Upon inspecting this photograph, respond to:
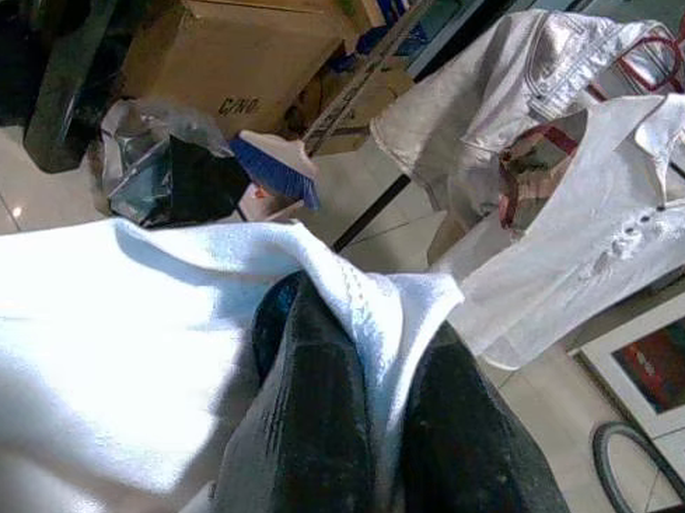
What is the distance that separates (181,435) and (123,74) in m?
1.075

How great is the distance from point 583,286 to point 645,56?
12.84 inches

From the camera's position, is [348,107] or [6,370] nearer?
[6,370]

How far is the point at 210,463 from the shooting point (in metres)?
0.087

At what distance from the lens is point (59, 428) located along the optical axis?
84mm

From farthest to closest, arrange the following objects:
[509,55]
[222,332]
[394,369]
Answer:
[509,55]
[222,332]
[394,369]

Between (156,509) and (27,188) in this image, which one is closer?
(156,509)

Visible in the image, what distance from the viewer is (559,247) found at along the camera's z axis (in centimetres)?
81.0

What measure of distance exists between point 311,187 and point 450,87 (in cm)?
51.4

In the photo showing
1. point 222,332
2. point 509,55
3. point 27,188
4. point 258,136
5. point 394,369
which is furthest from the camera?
point 258,136

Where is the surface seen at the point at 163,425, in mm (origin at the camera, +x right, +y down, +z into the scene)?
(-29, 27, 88)

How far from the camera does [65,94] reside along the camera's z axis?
93.9cm

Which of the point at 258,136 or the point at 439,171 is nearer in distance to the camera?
the point at 439,171

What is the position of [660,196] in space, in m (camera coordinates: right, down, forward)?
(0.413, -0.077, 0.748)

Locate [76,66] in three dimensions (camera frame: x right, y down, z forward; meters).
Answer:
(-0.438, -0.312, 0.909)

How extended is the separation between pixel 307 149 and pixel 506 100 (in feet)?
1.976

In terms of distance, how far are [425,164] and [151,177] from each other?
0.504 m

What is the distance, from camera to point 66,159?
1044 mm

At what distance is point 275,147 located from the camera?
4.155 ft

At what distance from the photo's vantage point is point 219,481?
61 millimetres

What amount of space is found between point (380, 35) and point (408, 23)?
0.541 feet

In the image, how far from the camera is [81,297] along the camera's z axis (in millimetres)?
100

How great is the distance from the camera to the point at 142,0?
87.7cm
